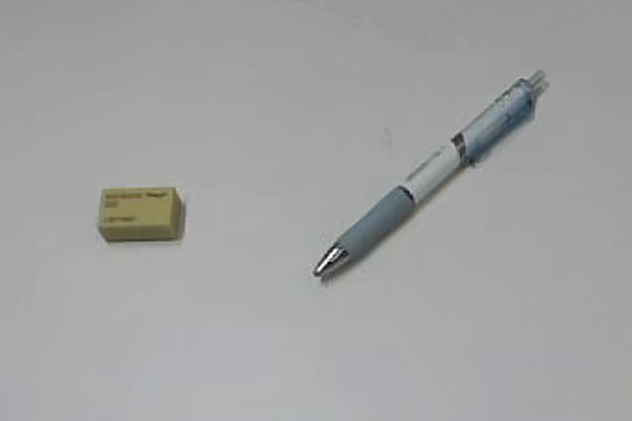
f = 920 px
* **3D distance between the pen seen at (513, 109) and the eraser seen at (135, 214) (cm):** 17.1
* **approx. length of the eraser seen at (135, 214) (cm):** 3.4
* **true width of the eraser seen at (135, 214) (cm):** 2.3
* **lens-to-eraser seen at (135, 214) distance (cm):** 39.1
